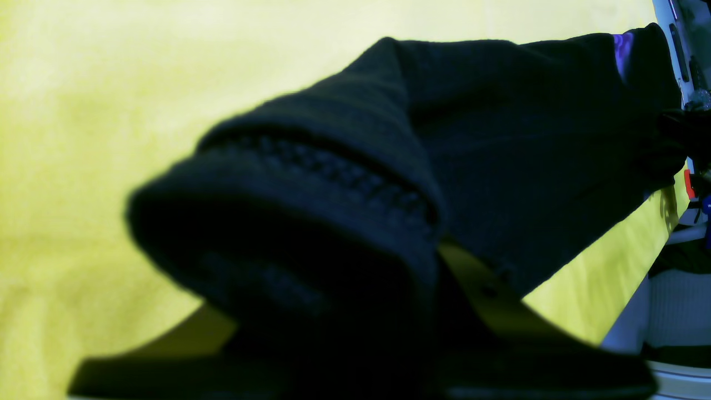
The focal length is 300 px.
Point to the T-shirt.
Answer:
(345, 183)

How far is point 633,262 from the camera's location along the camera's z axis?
0.32 meters
